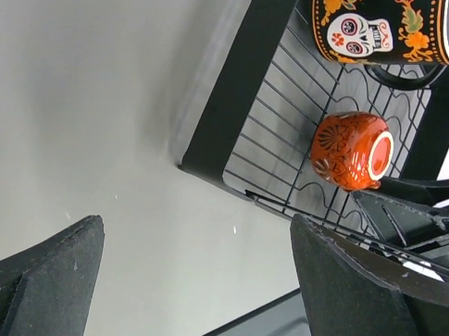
Q1. Reading the camera's view from left to right, is the gripper reached before the red patterned mug located at (344,150)? Return JSON.
A1. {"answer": "yes"}

Q2. To move the red patterned mug located at (344,150) away from the middle of the image, do I slide it left or right? Return JSON.
A2. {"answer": "right"}

